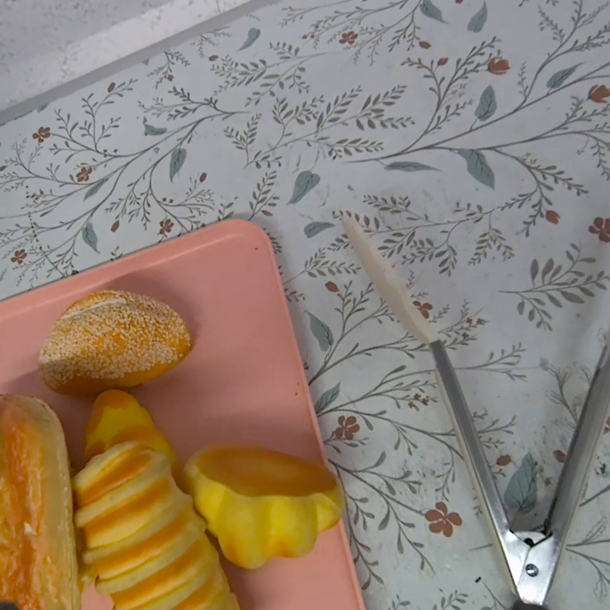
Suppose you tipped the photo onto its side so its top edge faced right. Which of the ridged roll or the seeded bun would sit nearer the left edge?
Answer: the ridged roll
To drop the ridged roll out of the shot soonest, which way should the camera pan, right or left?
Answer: right
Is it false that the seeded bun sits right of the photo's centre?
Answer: yes
